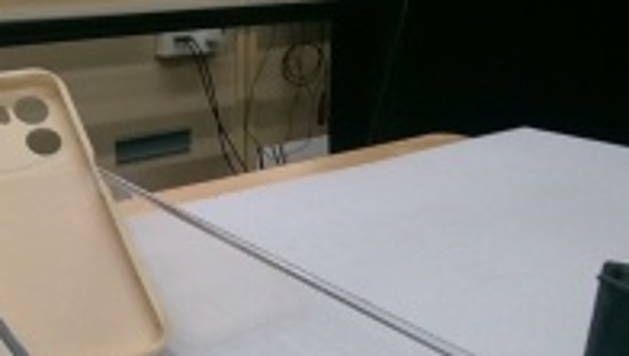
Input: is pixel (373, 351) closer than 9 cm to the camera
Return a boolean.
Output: False
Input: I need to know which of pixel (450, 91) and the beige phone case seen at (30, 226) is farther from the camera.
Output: Pixel (450, 91)
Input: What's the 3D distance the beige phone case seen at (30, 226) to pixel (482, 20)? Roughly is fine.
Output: Roughly 148 cm
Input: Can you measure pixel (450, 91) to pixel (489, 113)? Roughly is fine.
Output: Roughly 11 cm
